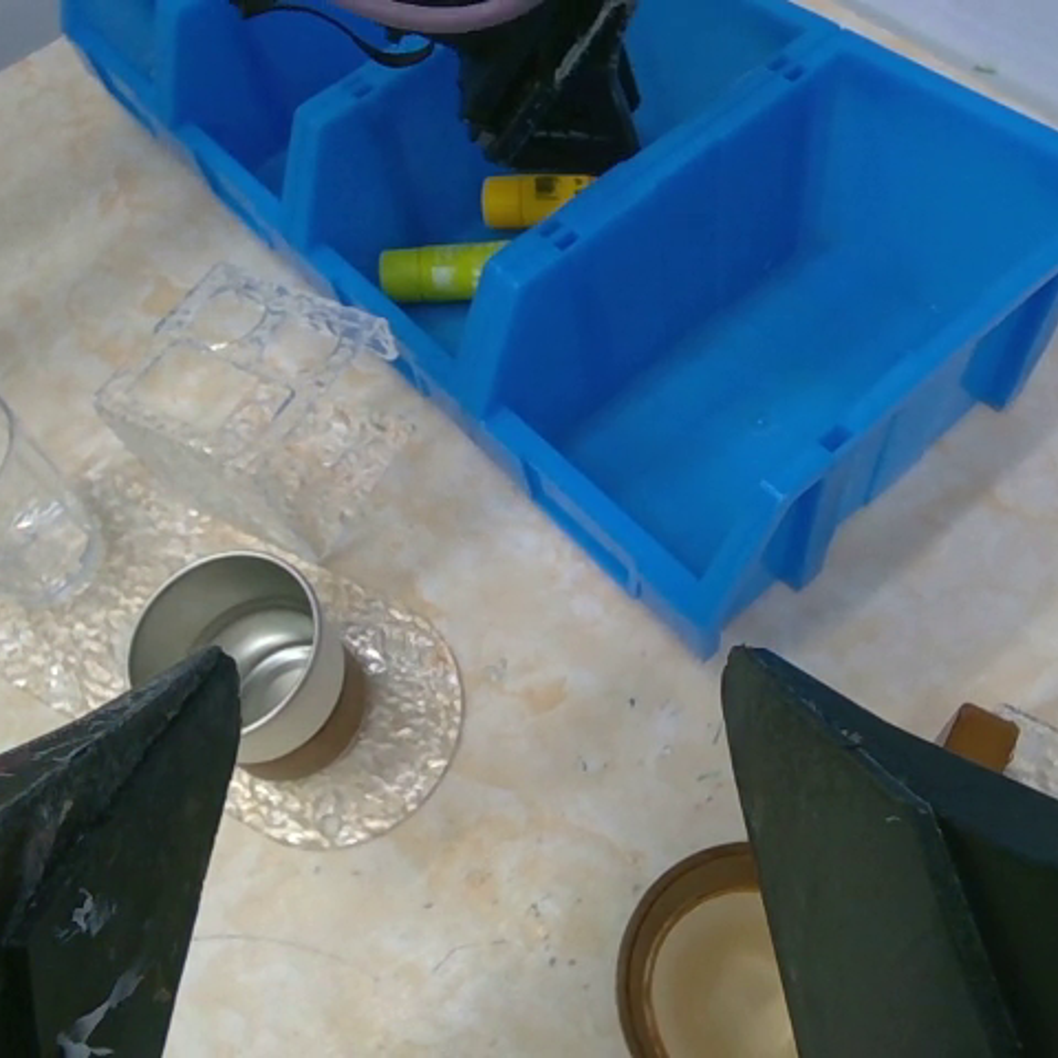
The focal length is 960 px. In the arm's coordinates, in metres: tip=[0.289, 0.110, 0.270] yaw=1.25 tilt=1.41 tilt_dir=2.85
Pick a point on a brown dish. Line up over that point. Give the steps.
Brown dish: pixel (693, 948)
Going straight down, the gripper lands at: (589, 927)
Error right in the image ~ 0.036 m
Error up in the image ~ -0.020 m
Image right, in the arm's axes = (cos(yaw), sin(yaw)) = (cos(1.25), sin(1.25)) = (0.315, 0.949)
Image up, in the arm's axes = (-sin(yaw), cos(yaw)) = (-0.949, 0.315)
Move = error right * image right + error up * image up = 0.036 * (0.315, 0.949) + (-0.020) * (-0.949, 0.315) = (0.030, 0.028) m
Goal = tip + move = (0.289, 0.110) + (0.030, 0.028) = (0.319, 0.138) m
Distance to move = sqrt(0.030**2 + 0.028**2) = 0.041 m
Lined up before moving (within 0.02 m)? 0.041 >= 0.02, so no
